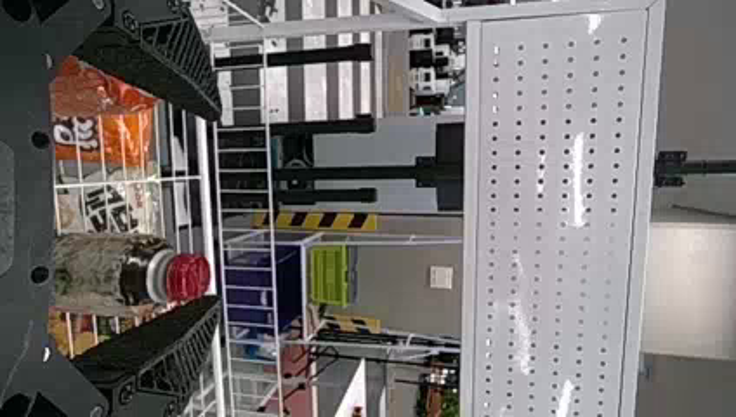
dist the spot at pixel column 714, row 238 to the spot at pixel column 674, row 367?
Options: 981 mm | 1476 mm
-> 981 mm
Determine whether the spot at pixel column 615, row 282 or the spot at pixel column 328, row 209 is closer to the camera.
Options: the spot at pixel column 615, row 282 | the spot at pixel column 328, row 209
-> the spot at pixel column 615, row 282
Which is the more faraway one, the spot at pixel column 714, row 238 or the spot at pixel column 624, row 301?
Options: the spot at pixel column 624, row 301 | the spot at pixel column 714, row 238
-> the spot at pixel column 714, row 238
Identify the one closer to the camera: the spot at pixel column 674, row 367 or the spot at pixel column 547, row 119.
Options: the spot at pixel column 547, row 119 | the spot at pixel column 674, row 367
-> the spot at pixel column 547, row 119
